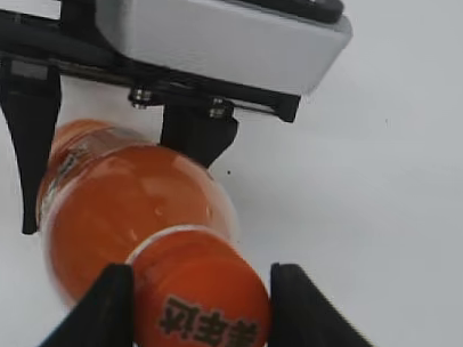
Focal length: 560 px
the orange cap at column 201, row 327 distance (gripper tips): 8 millimetres
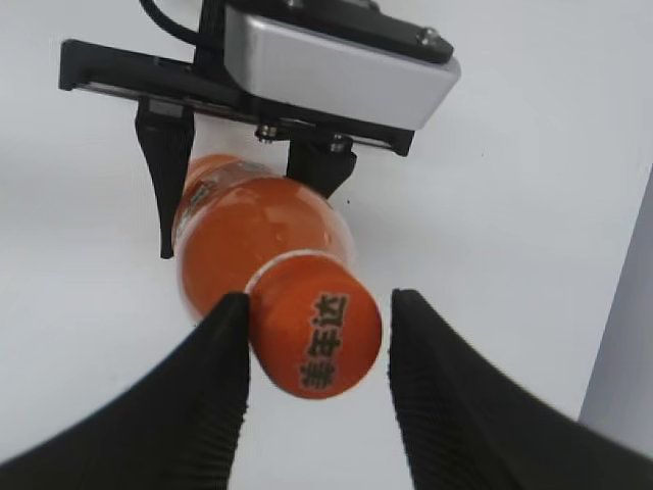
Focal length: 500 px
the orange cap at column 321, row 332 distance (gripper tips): 10 millimetres
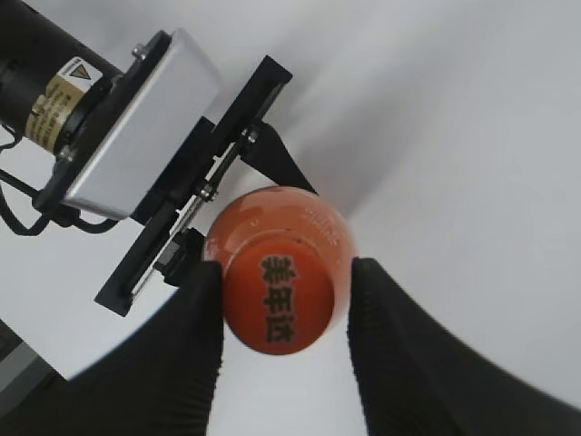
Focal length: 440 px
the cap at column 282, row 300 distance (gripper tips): 6 millimetres
